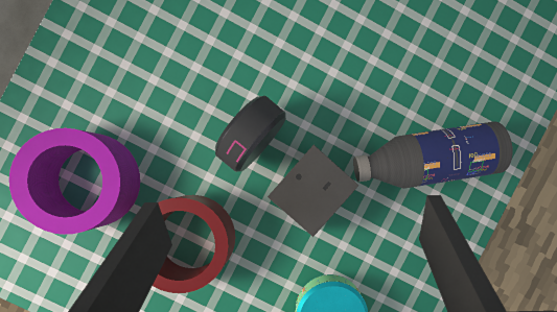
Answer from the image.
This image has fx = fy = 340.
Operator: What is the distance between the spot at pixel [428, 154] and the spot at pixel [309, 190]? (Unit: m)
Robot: 0.134 meters.
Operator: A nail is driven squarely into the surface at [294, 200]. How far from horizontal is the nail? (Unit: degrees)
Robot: 90°.
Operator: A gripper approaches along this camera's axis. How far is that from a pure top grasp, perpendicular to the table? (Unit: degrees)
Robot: 4°.
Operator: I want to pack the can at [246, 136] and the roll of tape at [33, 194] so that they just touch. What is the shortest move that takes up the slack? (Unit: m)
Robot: 0.102 meters.
